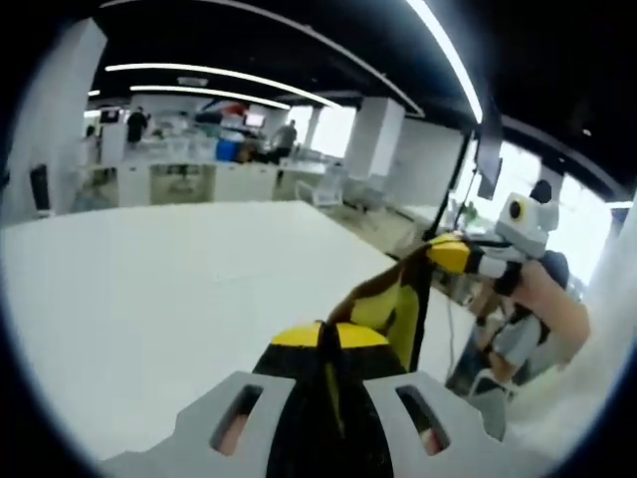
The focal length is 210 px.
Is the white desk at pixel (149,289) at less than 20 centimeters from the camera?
no
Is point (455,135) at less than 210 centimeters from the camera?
no
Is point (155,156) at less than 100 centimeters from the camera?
no
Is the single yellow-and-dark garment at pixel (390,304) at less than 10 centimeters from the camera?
no
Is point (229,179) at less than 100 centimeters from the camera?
no
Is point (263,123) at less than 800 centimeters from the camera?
yes
